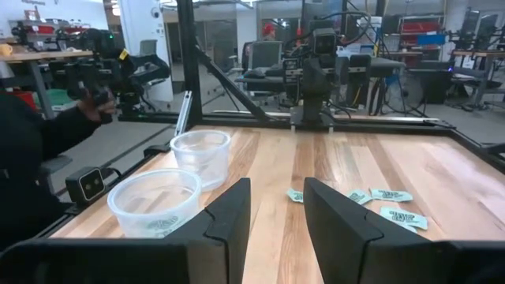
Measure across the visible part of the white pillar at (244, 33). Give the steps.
True span ≈ 31.4 cm
Edges: (237, 33), (257, 33)
Span in the image = 257 − 237 = 20 px
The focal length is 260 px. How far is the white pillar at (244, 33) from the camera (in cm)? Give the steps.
Depth = focal length × true span ÷ span in the image = 260 × 31.4 ÷ 20 = 408.2 cm
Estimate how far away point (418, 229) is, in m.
0.350
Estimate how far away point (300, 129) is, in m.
0.755
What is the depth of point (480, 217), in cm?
37.4
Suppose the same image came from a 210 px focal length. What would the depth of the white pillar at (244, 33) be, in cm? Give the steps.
Depth = focal length × true span ÷ span in the image = 210 × 31.4 ÷ 20 = 329.7 cm
